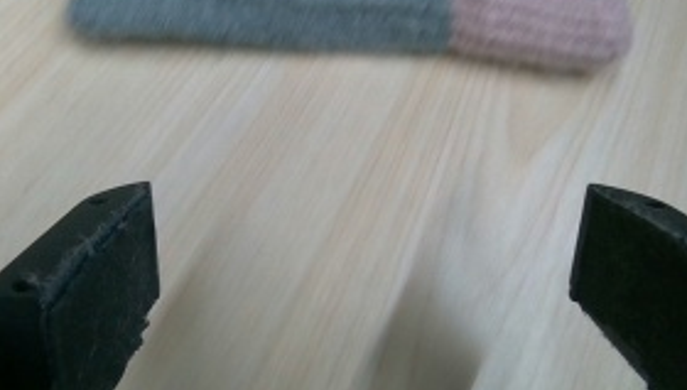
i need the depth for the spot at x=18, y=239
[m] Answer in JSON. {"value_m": 0.112}
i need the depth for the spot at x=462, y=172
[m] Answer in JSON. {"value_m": 0.141}
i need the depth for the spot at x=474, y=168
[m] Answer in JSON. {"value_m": 0.143}
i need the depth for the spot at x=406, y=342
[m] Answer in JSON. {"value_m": 0.121}
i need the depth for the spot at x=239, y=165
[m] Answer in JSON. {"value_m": 0.129}
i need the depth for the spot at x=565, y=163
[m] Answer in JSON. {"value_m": 0.149}
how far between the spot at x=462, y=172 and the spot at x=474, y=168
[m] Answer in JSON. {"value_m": 0.004}
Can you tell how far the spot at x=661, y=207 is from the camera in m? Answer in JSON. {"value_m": 0.084}
